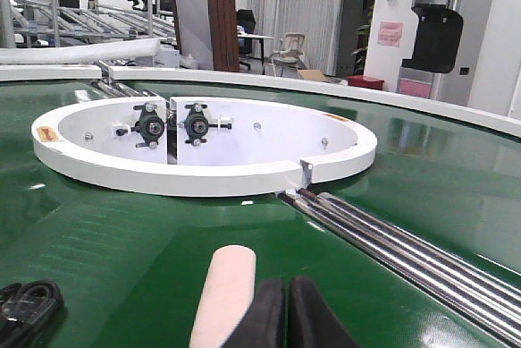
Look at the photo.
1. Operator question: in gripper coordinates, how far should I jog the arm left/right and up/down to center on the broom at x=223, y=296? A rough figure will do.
Left by 4 centimetres; down by 11 centimetres
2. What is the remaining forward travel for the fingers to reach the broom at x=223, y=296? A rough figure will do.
17 centimetres
